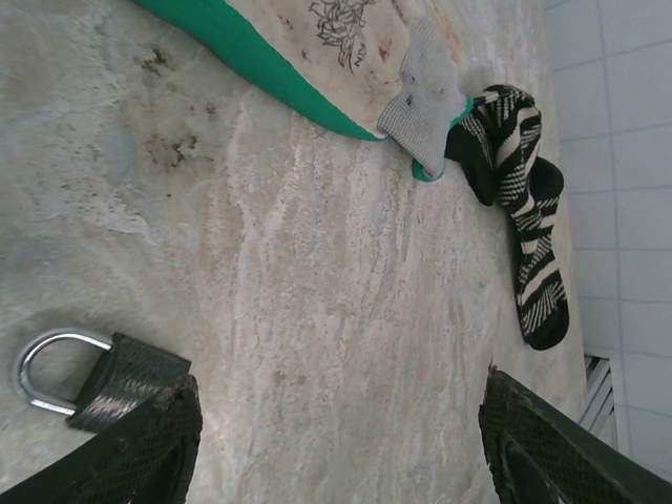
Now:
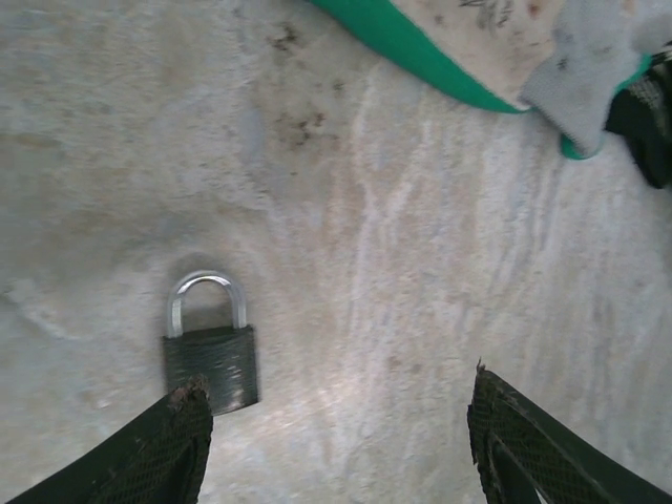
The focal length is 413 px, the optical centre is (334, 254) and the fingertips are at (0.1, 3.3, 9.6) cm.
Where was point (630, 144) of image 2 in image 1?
[464, 169]
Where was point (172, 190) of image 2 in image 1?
[28, 214]
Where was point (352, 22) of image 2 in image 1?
[223, 50]
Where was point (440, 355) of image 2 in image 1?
[322, 365]
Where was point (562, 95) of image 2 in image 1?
[411, 126]
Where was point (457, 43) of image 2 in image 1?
[321, 77]
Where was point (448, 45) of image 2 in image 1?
[314, 78]
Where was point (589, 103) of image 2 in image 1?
[432, 134]
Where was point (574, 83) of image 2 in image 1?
[420, 117]
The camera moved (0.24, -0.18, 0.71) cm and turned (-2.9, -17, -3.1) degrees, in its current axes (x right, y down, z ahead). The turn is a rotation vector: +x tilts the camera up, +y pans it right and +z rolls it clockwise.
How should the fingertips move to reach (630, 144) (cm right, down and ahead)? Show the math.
Match in image 1: (464, 169)
Lens distortion: small
Corrected for the turn = (464, 169) rotated by (2.9, 17, 3.1) degrees = (627, 143)
Disparity in x = 627 − 630 = -3 px, too small to triangulate
Depth ≈ 24.1 cm
Right of the camera ≈ 17.5 cm
Down from the camera ≈ -6.5 cm
From the fingertips = (right, down, depth) − fingertips = (17.5, -6.5, 24.1) − (0.1, 3.3, 9.6) = (17.4, -9.8, 14.5) cm
Between the fingers? no
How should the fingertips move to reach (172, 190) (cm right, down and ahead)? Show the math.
Match in image 1: (28, 214)
Lens distortion: small, but there's too little parallax to triangulate reliably
Depth ≈ 14.1 cm
Right of the camera = (x − centre x) × depth ÷ focal length = (172 − 334) × 14.1 ÷ 413 = -5.5 cm
Down from the camera = (y − centre y) × depth ÷ focal length = (190 − 254) × 14.1 ÷ 413 = -2.2 cm
From the fingertips = (right, down, depth) − fingertips = (-5.5, -2.2, 14.1) − (0.1, 3.3, 9.6) = (-5.6, -5.5, 4.5) cm
Between the fingers? no
